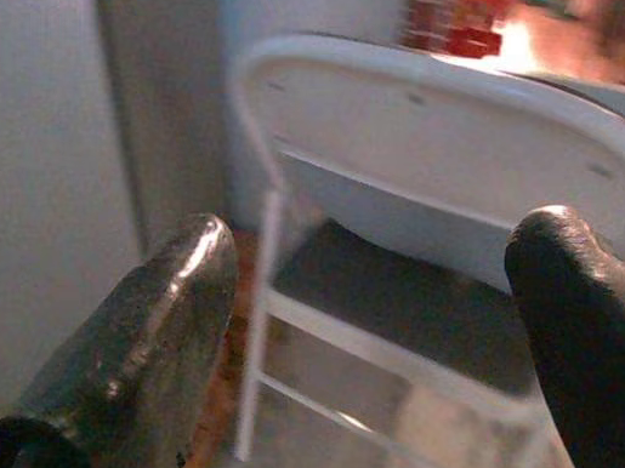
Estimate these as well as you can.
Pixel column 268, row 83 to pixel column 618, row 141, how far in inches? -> Somewhere around 11.4 inches.
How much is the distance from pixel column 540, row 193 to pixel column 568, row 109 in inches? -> It's about 3.8 inches.
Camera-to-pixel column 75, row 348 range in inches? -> I'd estimate 2.5 inches.
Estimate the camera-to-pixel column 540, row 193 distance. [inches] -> The camera is 15.8 inches from pixel column 540, row 193.
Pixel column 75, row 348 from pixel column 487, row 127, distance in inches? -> Somewhere around 14.2 inches.
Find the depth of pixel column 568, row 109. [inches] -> Estimated at 12.6 inches.
